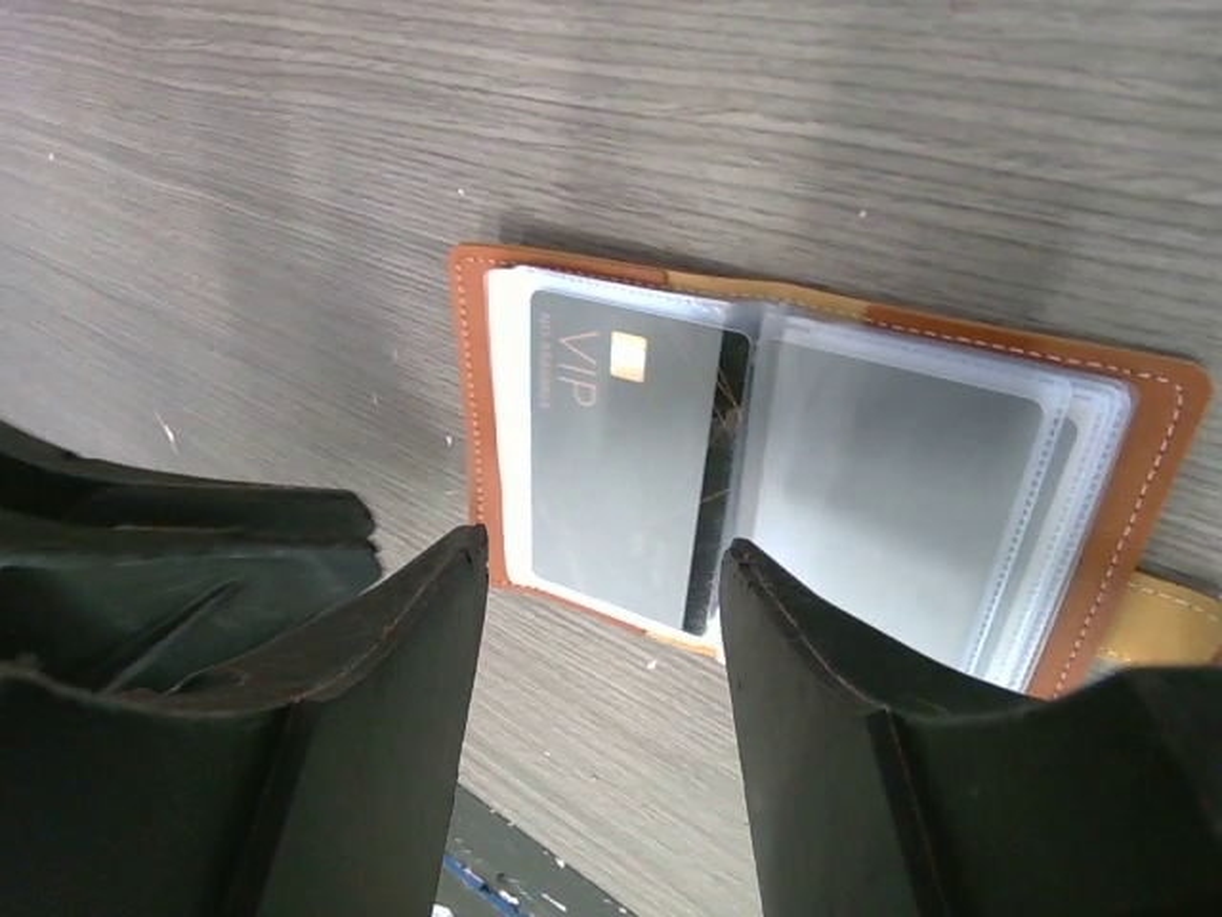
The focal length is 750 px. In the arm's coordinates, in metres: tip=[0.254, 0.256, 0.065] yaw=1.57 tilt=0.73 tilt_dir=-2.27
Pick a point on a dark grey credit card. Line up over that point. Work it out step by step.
Dark grey credit card: at (634, 390)
Going straight down, the gripper lands at: (685, 485)
Error right in the image ~ -0.013 m
Error up in the image ~ 0.021 m
Image right, in the arm's axes = (cos(yaw), sin(yaw)) = (cos(1.57), sin(1.57)) = (0.001, 1.000)
Image up, in the arm's axes = (-sin(yaw), cos(yaw)) = (-1.000, 0.001)
Move = error right * image right + error up * image up = -0.013 * (0.001, 1.000) + 0.021 * (-1.000, 0.001) = (-0.021, -0.013) m
Goal = tip + move = (0.254, 0.256) + (-0.021, -0.013) = (0.233, 0.243) m
Length of the move = sqrt((-0.021)**2 + (-0.013)**2) = 0.025 m
Lined up before moving (within 0.02 m)? 0.025 >= 0.02, so no
